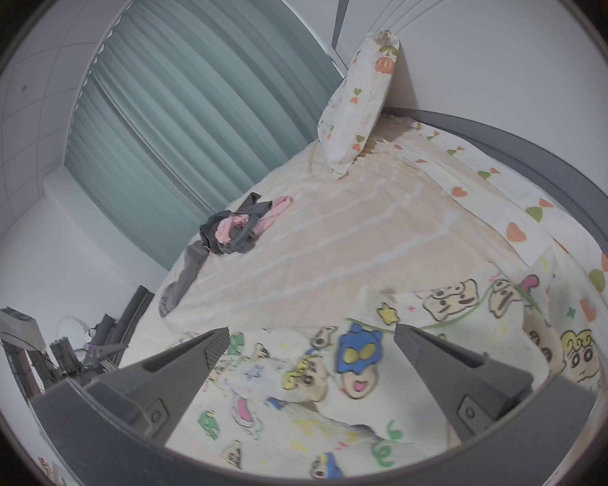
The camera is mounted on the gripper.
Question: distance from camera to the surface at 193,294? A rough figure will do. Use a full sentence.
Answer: Looking through the camera, the surface at 193,294 is about 53 centimeters away.

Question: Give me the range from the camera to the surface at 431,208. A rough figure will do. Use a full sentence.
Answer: From the lens, the surface at 431,208 is about 20 centimeters away.

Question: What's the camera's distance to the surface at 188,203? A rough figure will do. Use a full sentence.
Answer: The camera sees the surface at 188,203 at a depth of 165 centimeters.

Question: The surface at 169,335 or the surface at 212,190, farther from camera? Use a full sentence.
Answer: For the surface at 169,335 versus the surface at 212,190, the deeper object is the surface at 212,190.

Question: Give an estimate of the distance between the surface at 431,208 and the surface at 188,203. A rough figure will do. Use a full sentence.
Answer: The vector from the surface at 431,208 to the surface at 188,203 has a length of 205 centimeters.

